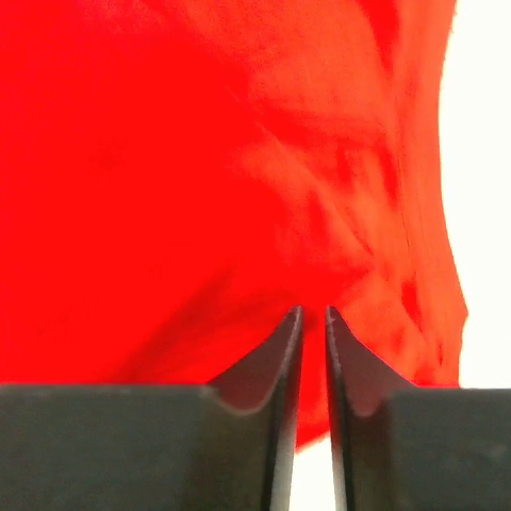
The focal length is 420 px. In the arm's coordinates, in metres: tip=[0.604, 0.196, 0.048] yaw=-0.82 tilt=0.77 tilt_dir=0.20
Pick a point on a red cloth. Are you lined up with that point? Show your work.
Red cloth: at (199, 167)
Where the gripper would land if lowered vertically: (298, 303)
Gap right in the picture ≈ -0.033 m
Gap up in the picture ≈ 0.051 m
Picture right, in the arm's axes = (cos(yaw), sin(yaw)) = (cos(-0.82), sin(-0.82)) = (0.682, -0.731)
Picture up, in the arm's axes = (-sin(yaw), cos(yaw)) = (0.731, 0.682)
Move = gap right × picture right + gap up × picture up = -0.033 × (0.682, -0.731) + 0.051 × (0.731, 0.682) = (0.015, 0.059) m
New position = tip + move = (0.604, 0.196) + (0.015, 0.059) = (0.619, 0.255) m
Length of the move = √(0.015² + 0.059²) = 0.061 m
Lined up (within 0.02 m)? 0.061 ≥ 0.02, so no
